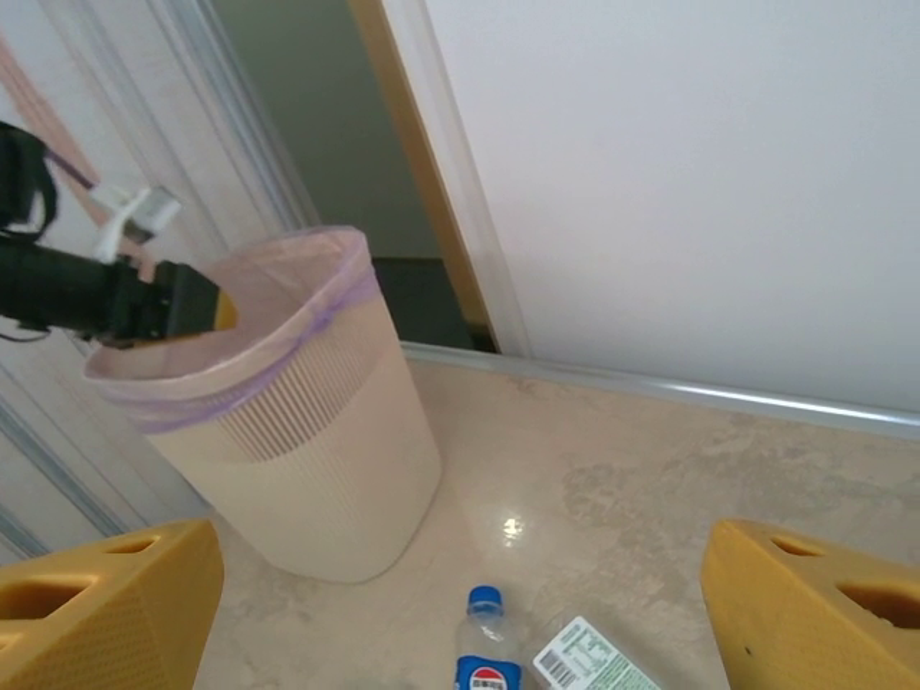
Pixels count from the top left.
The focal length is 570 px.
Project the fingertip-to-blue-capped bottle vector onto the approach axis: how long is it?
Looks like 212 mm.
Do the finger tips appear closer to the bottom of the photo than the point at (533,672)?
No.
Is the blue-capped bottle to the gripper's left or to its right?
Should be right.
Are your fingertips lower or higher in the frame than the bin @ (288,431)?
In the frame, the fingertips appear lower than the bin @ (288,431).
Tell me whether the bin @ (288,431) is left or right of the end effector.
Left, I think.
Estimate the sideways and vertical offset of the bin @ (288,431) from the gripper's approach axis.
Shift 145 mm left and 206 mm down.
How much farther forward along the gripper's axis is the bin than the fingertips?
I'd say 316 mm.
